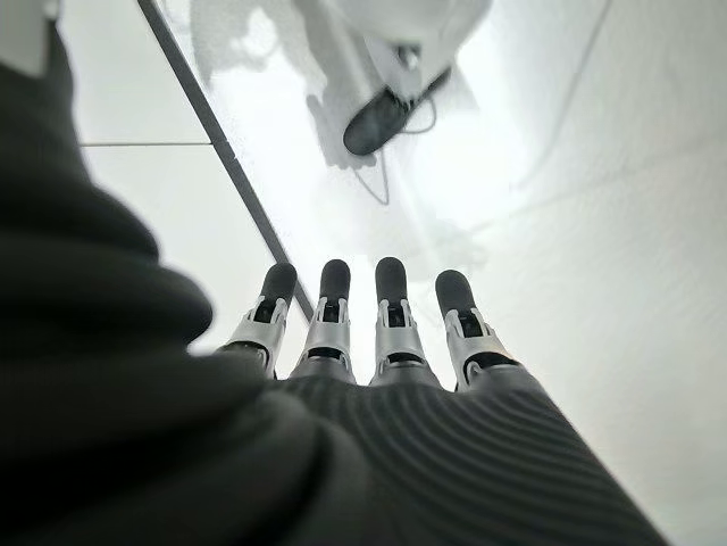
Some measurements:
Q1. How much distance separates the camera from the surface at (x=721, y=342)? [centimeters]
A1. 52.8 cm

Q2. Is the camera closer to the surface at (x=646, y=275) than to the surface at (x=232, y=283)? (yes/no)
A2. no

Q3. How much distance separates the camera from the surface at (x=515, y=130)? [centimeters]
A3. 51.2 cm

Q4. How far into the scene is the surface at (x=556, y=46), counting from the camera? [centimeters]
A4. 48.0 cm

Q5. What's the camera depth reading for the surface at (x=631, y=250)? [centimeters]
A5. 52.3 cm

Q6. What's the depth of the surface at (x=584, y=50) in this frame? [centimeters]
A6. 47.5 cm

